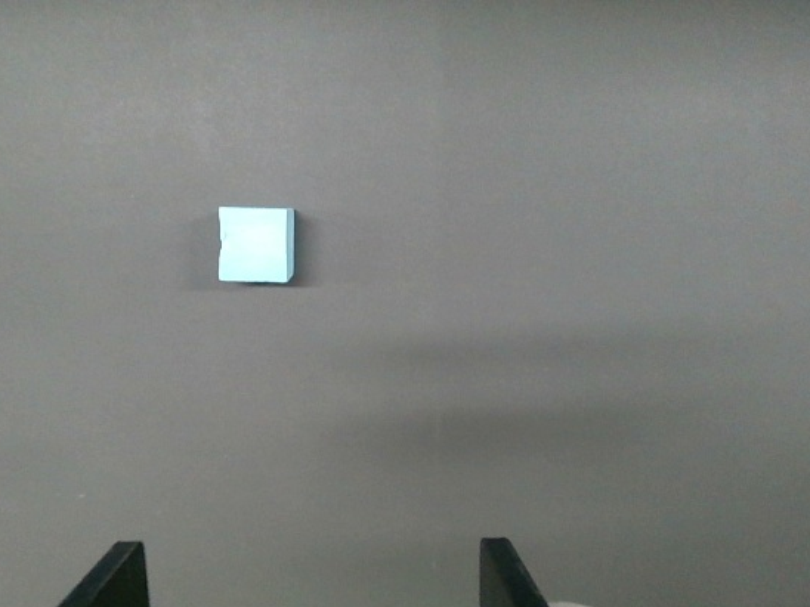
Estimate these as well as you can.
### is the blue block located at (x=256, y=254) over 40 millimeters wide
Yes.

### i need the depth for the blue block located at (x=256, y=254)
Roughly 48.7 centimeters.

